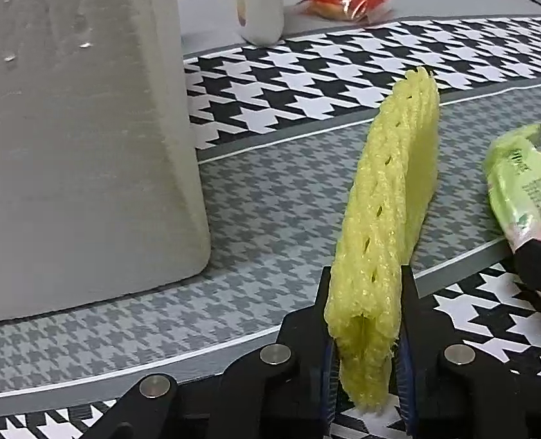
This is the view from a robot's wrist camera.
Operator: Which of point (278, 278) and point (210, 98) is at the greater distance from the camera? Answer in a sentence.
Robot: Of point (278, 278) and point (210, 98), the more remote from the camera is point (210, 98).
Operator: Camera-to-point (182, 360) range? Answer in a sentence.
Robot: In camera coordinates, point (182, 360) has a depth of 0.146 meters.
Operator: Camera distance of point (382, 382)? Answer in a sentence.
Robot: The distance from the camera to point (382, 382) comes out to 0.102 meters.
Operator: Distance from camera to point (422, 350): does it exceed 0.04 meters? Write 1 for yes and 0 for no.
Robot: 1
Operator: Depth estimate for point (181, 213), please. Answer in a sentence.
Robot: By my estimate, point (181, 213) is 0.137 meters from the camera.
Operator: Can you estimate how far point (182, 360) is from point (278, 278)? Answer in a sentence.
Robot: The Euclidean distance from point (278, 278) to point (182, 360) measures 0.053 meters.
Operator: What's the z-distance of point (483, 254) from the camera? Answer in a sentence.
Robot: The photo places point (483, 254) at a depth of 0.159 meters.
